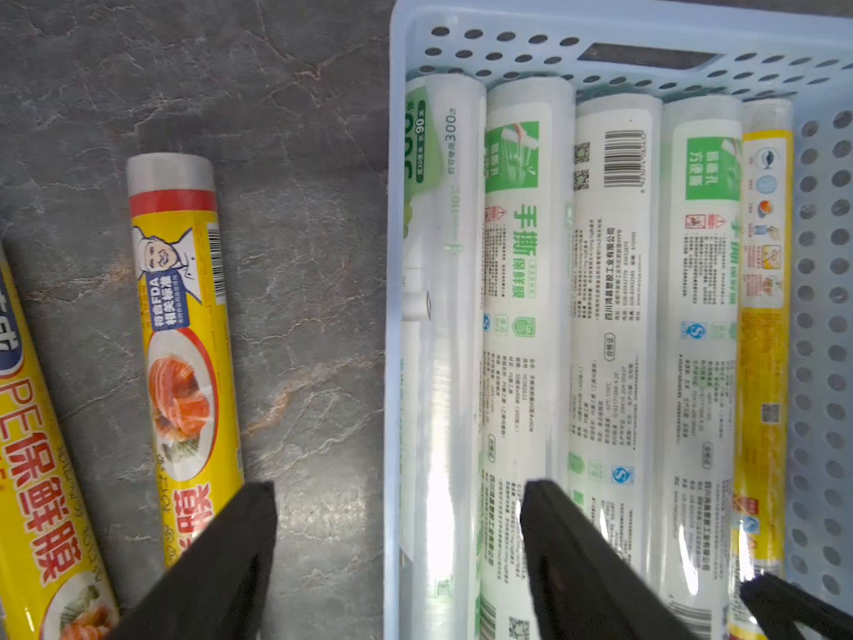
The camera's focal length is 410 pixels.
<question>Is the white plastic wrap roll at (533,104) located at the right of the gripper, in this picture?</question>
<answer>yes</answer>
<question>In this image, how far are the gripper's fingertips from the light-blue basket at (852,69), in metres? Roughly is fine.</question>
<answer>about 0.28m</answer>
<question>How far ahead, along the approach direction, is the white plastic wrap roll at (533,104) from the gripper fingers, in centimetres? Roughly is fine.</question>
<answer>about 15cm</answer>
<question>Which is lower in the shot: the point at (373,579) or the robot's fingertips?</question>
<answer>the point at (373,579)</answer>
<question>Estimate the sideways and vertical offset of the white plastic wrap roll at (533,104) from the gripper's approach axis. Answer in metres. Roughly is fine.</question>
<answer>0.07m to the right, then 0.07m up</answer>
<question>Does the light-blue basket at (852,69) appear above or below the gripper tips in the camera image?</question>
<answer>above</answer>
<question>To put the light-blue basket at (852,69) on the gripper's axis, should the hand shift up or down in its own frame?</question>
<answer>up</answer>
